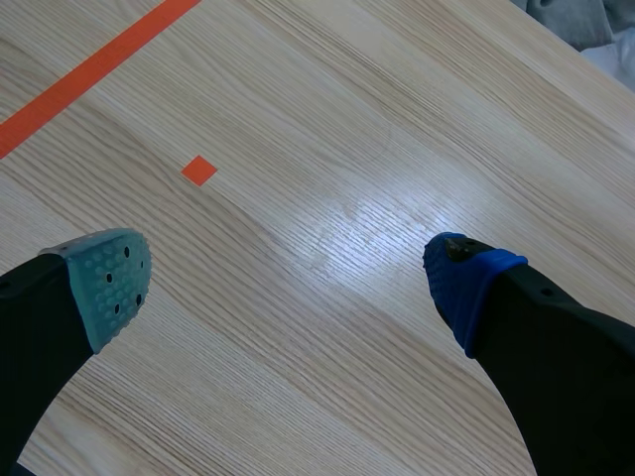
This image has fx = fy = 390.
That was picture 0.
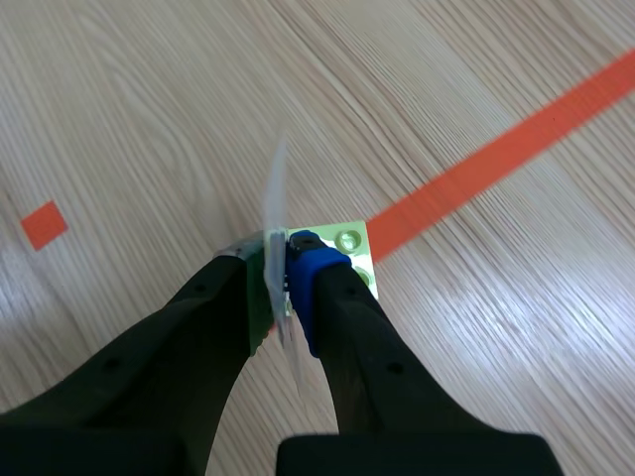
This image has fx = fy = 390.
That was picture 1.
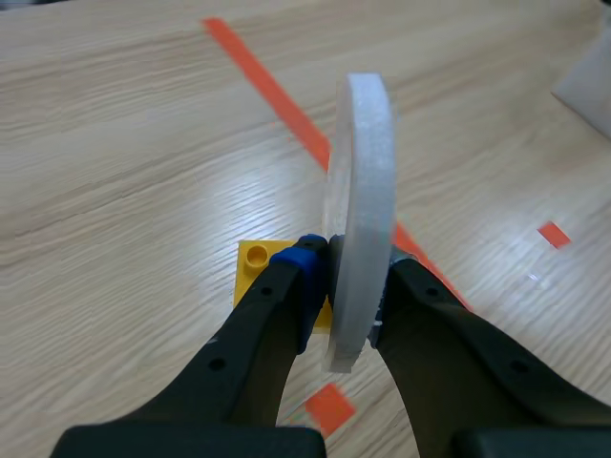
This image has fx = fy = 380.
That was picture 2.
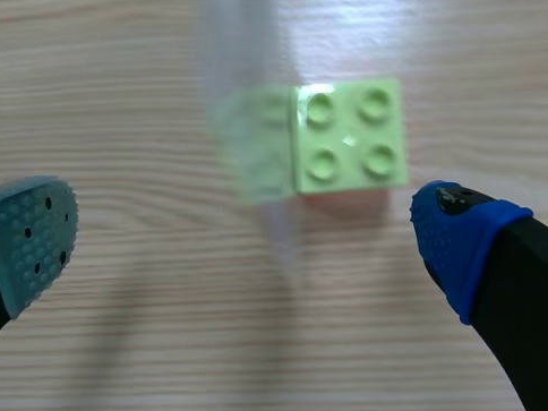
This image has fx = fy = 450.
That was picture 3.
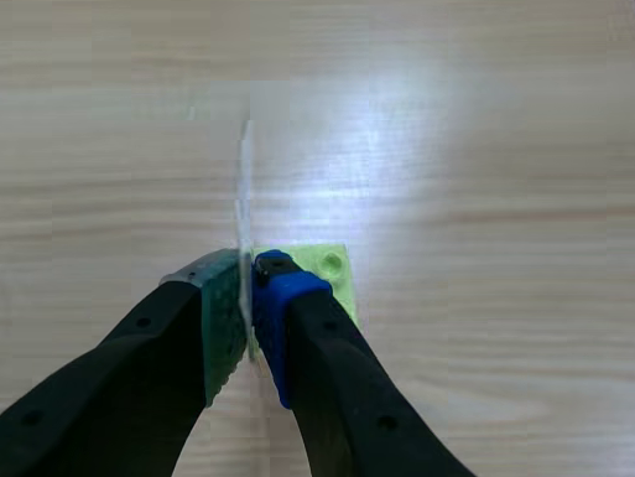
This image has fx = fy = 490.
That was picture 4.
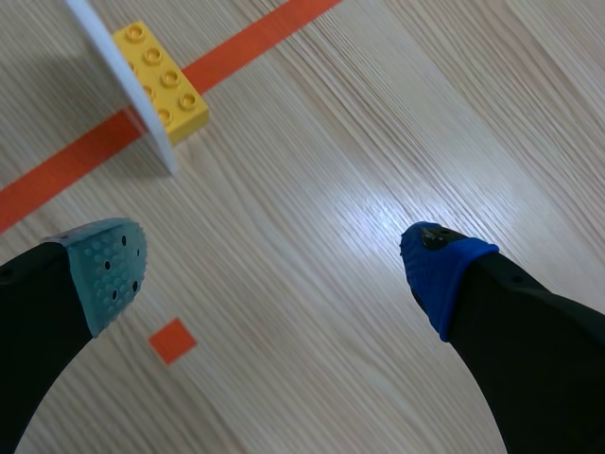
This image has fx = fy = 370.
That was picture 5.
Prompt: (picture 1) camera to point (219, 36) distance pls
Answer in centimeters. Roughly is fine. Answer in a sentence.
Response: The depth at point (219, 36) is 24 centimeters.

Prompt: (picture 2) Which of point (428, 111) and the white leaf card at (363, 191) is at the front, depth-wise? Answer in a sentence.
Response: Between point (428, 111) and the white leaf card at (363, 191), the one closer to the camera is the white leaf card at (363, 191).

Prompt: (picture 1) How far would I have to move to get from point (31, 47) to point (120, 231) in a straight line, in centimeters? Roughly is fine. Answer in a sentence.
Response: A string stretched from point (31, 47) to point (120, 231) would measure 14 centimeters.

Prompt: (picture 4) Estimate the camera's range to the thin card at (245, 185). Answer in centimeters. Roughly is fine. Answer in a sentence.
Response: The estimated depth of the thin card at (245, 185) from the camera is 24 centimeters.

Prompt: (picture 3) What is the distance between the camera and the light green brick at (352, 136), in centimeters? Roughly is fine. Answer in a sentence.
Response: From the look of it, the light green brick at (352, 136) is 14 centimeters from the camera.

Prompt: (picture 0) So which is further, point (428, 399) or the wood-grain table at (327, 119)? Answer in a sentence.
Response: Of point (428, 399) and the wood-grain table at (327, 119), the one farther from the camera is the wood-grain table at (327, 119).

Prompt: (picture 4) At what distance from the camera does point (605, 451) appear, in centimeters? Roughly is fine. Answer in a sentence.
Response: From where the picture was taken, point (605, 451) is about 21 centimeters away.

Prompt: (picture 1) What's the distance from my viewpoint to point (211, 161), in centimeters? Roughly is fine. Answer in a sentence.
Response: Point (211, 161) lies at roughly 22 centimeters from the camera.

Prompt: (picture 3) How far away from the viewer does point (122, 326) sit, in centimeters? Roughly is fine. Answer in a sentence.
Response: From the lens, point (122, 326) is about 18 centimeters away.

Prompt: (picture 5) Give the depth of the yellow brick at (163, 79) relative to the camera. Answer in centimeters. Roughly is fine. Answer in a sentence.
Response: Measured from the camera, the yellow brick at (163, 79) is 20 centimeters away.

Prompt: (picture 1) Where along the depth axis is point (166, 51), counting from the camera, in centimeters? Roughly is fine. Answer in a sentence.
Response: The estimated depth of point (166, 51) from the camera is 24 centimeters.

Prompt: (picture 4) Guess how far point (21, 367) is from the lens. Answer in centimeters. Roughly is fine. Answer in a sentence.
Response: Seen from the camera, point (21, 367) lies at a depth of 21 centimeters.

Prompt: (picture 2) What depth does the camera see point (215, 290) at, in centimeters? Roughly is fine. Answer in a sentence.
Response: Measured from the camera, point (215, 290) is 22 centimeters away.

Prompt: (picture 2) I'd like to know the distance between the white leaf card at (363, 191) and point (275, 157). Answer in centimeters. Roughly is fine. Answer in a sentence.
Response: The segment joining the white leaf card at (363, 191) and point (275, 157) has a length of 20 centimeters.

